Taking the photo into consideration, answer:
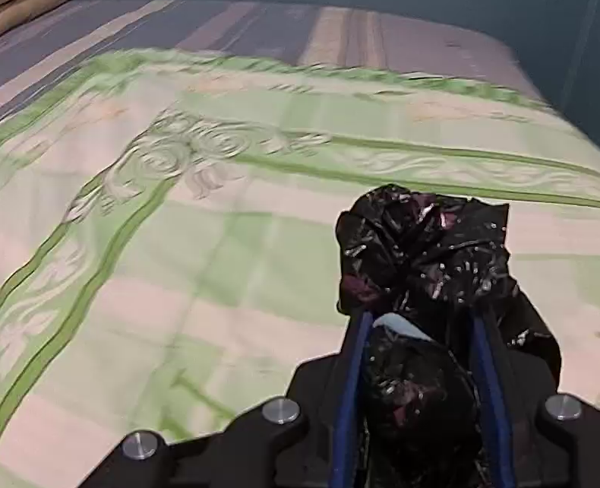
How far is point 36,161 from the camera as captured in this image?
1.732 feet

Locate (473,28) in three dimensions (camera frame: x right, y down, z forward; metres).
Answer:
(0.601, -0.785, 1.474)

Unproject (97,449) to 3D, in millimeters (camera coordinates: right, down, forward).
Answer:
(-138, 131, 261)

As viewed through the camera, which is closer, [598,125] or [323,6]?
[598,125]

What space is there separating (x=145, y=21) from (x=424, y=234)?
1.429m

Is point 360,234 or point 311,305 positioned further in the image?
point 311,305

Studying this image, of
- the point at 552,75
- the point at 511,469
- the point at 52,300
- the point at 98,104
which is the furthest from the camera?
the point at 552,75

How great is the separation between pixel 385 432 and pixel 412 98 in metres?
0.672

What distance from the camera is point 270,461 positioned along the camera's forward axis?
0.074m

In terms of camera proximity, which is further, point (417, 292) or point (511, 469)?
point (417, 292)

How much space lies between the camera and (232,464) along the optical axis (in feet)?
0.238

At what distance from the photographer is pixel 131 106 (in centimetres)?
65.9

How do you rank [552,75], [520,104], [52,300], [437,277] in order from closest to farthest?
[437,277], [52,300], [520,104], [552,75]

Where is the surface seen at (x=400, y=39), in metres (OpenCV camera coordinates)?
(0.263, -0.571, 1.195)

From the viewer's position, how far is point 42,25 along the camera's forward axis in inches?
50.82

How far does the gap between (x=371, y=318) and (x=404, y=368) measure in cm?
1.7

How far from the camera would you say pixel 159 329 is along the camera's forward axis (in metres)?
0.351

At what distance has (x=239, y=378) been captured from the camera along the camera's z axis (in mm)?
319

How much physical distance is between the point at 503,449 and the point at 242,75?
0.776m

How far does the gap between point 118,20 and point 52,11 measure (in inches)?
17.97

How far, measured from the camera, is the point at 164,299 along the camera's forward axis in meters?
0.376

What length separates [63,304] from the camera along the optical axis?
0.363 meters

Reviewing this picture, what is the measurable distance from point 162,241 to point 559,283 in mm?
373
